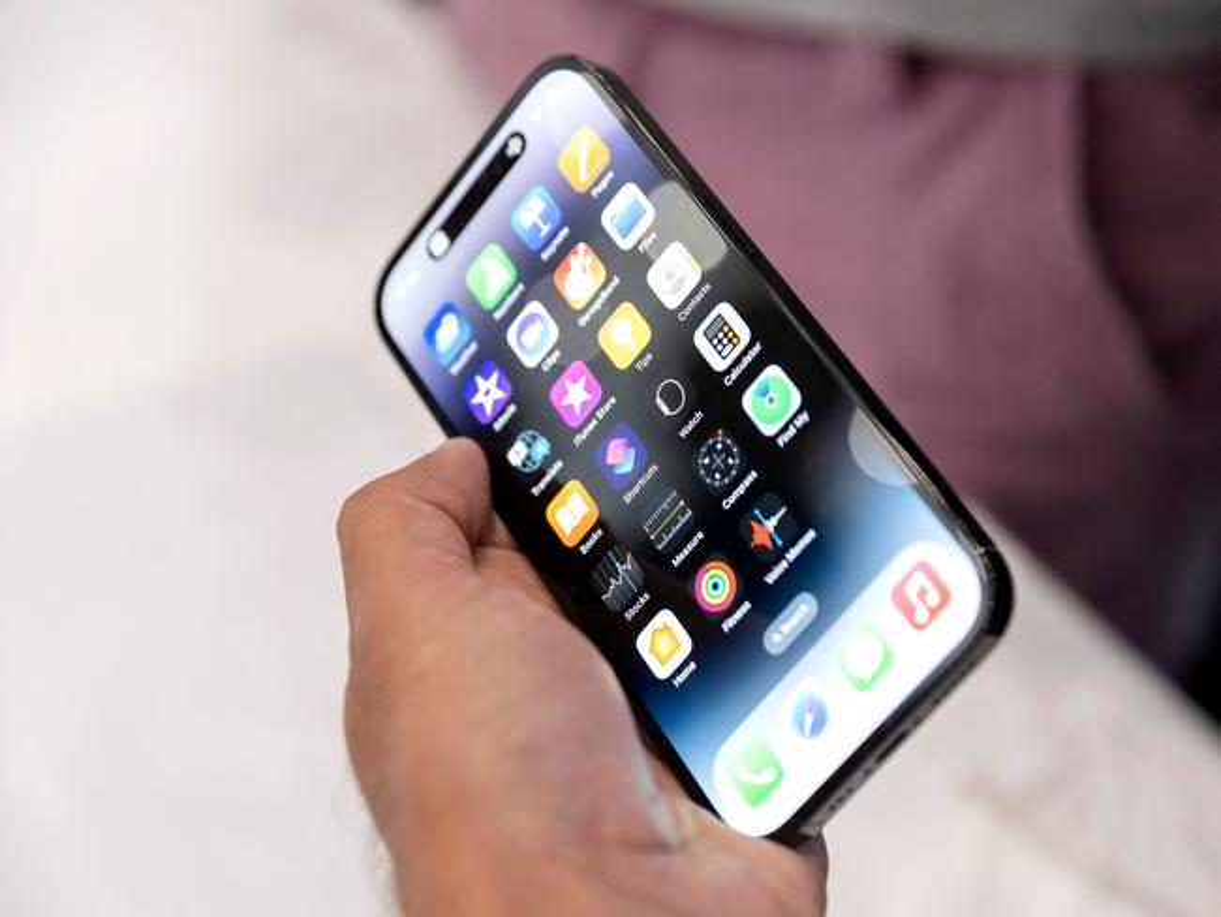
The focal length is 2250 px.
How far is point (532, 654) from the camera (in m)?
0.374
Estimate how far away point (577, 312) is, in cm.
41.3
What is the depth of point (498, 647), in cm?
37.4
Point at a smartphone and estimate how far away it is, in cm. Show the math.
Location: (686, 457)
Opposite edges: (483, 136), (883, 756)
Size in the image = sqrt((883 - 483)**2 + (756 - 136)**2) = 738 px
Actual size ~ 13.2 cm
Depth = focal length * actual size / size in the image = 2250 * 13.2 / 738 = 40.2 cm
